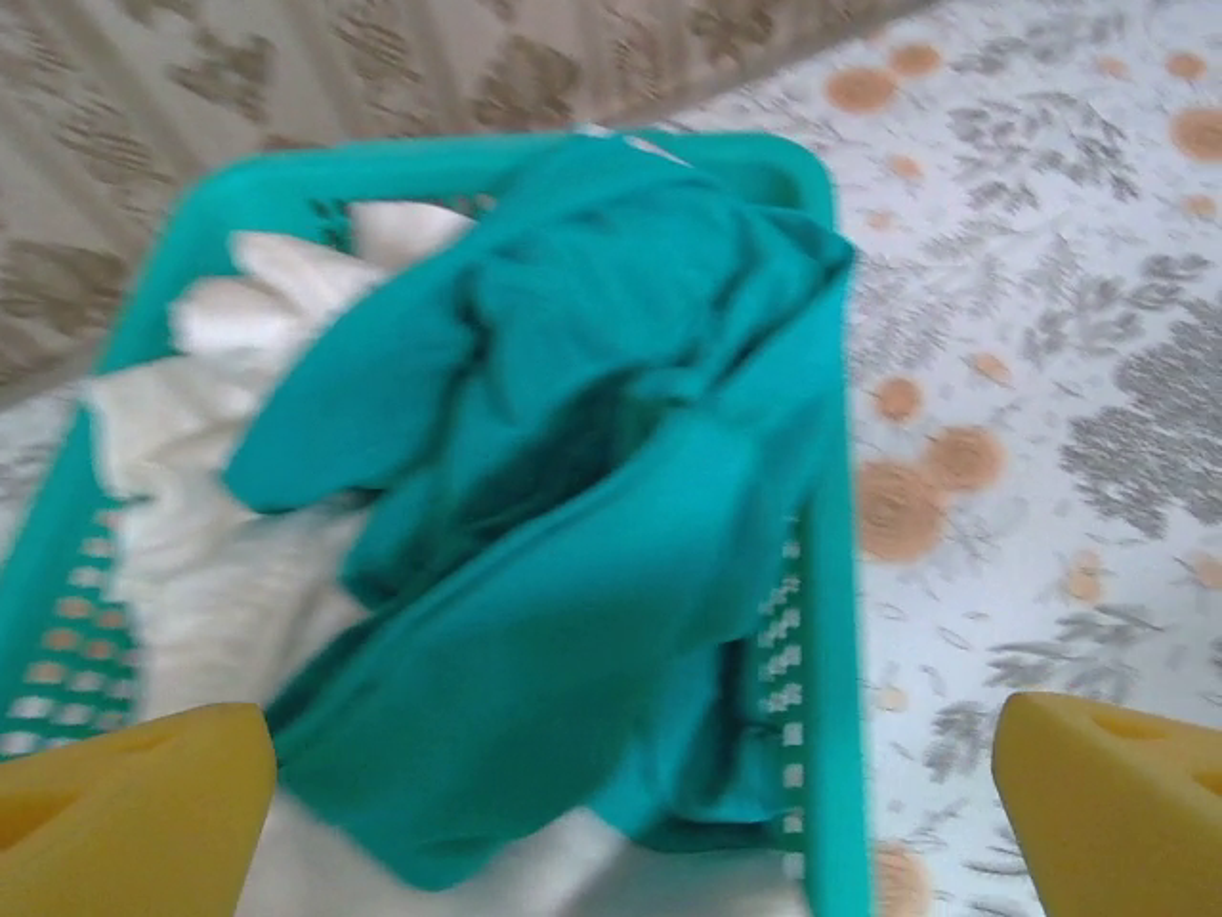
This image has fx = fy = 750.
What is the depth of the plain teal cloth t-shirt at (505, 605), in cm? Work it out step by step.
True span ≈ 20.7 cm
Endpoints: (465, 878), (576, 137)
Span in the image = sqrt((576 - 465)^2 + (878 - 137)^2) = 749 px
Distance = focal length * true span / span in the image = 750 * 20.7 / 749 = 20.7 cm
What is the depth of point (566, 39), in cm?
41.7
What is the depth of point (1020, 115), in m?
0.408
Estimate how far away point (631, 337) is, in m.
0.196
